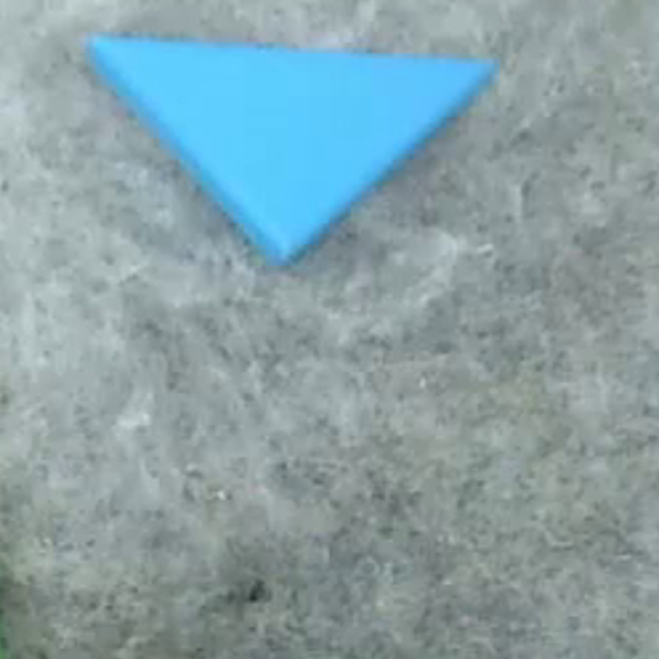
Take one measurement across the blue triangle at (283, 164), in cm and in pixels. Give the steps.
Actual span ~ 2.5 cm
Opposite edges: (277, 262), (291, 49)
Span in pixels = sqrt((291 - 277)**2 + (262 - 49)**2) = 213 px
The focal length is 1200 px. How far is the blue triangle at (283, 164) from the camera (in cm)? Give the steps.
Depth = focal length * actual span / span in pixels = 1200 * 2.5 / 213 = 14.1 cm
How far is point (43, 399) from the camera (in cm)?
14.6
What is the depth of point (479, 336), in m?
0.150
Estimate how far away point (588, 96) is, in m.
0.152
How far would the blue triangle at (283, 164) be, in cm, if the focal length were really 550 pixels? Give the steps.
Depth = focal length * actual span / span in pixels = 550 * 2.5 / 213 = 6.5 cm
